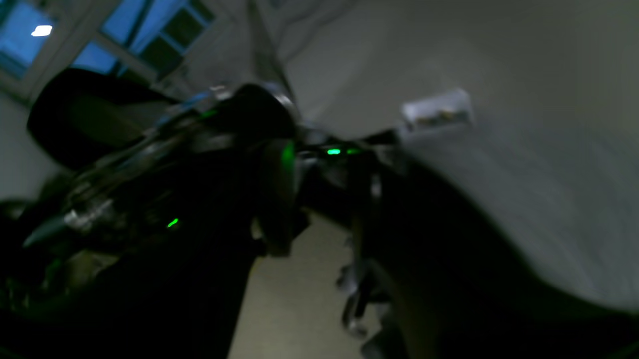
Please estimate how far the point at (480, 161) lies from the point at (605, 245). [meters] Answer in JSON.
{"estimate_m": 0.094}

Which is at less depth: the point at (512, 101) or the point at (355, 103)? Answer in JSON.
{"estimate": "point at (512, 101)"}

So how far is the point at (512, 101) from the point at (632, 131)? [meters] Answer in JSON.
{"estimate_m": 0.079}

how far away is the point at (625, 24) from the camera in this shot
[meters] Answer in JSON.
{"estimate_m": 0.213}

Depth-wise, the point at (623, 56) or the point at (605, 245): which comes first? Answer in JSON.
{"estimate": "point at (605, 245)"}

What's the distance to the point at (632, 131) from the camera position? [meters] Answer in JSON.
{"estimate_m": 0.181}

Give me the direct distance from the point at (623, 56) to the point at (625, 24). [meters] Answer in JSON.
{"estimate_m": 0.035}

